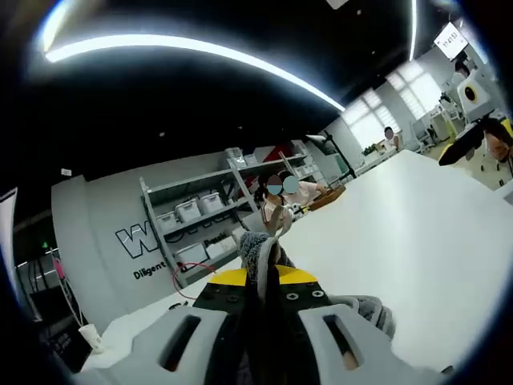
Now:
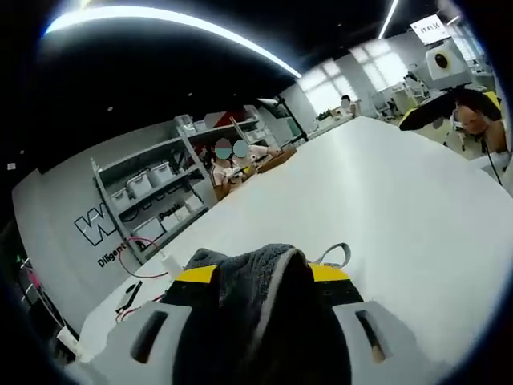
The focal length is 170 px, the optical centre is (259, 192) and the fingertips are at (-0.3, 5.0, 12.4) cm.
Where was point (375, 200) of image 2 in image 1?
[418, 240]
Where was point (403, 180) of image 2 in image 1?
[442, 218]
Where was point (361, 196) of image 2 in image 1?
[407, 236]
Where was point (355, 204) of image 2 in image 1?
[402, 244]
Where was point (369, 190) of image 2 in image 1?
[414, 230]
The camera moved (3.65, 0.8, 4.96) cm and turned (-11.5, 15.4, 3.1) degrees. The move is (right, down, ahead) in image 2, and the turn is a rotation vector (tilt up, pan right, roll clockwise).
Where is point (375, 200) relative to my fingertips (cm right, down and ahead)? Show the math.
Same point in image 1: (418, 240)
Lens distortion: too large to triangulate
Depth ≈ 21.5 cm
Right of the camera ≈ 17.6 cm
Down from the camera ≈ 1.2 cm
Offset = (right, down, depth) - fingertips = (17.6, 1.2, 21.5) - (-0.3, 5.0, 12.4) = (17.9, -3.8, 9.1) cm
Is that point where the fingertips would close? no
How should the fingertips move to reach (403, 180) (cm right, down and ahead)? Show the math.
Same point in image 1: (442, 218)
Lens distortion: too large to triangulate
Depth ≈ 20.3 cm
Right of the camera ≈ 23.5 cm
Down from the camera ≈ -2.0 cm
Offset = (right, down, depth) - fingertips = (23.5, -2.0, 20.3) - (-0.3, 5.0, 12.4) = (23.8, -7.0, 7.9) cm
Is that point where the fingertips would close? no
